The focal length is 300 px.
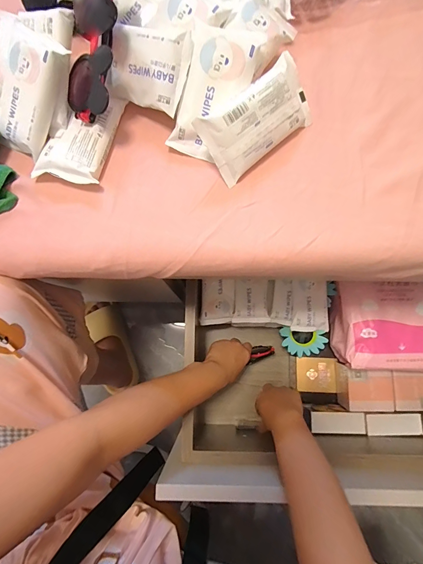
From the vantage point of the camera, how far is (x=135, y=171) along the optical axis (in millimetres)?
312

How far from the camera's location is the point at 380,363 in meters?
0.46

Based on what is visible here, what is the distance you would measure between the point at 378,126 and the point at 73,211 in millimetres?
327

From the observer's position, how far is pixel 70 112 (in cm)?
30.4

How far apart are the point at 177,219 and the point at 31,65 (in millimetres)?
189

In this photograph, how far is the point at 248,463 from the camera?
17.30 inches

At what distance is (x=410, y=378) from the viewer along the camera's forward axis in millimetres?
490

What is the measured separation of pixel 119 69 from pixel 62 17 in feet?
0.20

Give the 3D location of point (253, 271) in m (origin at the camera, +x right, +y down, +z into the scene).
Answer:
(0.043, -0.011, 0.309)

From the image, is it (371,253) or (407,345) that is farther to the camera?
(407,345)

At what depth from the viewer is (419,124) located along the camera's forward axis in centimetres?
30.3

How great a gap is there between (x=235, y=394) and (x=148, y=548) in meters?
0.29

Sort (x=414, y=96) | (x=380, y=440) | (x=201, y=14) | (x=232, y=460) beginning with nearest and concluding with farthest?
(x=201, y=14), (x=414, y=96), (x=232, y=460), (x=380, y=440)

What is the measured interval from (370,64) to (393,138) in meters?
0.10

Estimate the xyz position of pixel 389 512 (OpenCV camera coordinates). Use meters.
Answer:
(0.379, 0.491, 0.636)

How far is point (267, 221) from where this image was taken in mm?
297

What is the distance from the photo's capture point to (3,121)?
29.9cm

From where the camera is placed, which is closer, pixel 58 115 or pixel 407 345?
pixel 58 115

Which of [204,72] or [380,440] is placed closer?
[204,72]

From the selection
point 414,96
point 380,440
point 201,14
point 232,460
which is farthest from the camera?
point 380,440

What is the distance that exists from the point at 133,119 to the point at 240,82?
0.12 m

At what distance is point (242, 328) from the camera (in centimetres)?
62.0

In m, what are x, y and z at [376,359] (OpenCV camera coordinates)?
(0.254, 0.120, 0.461)
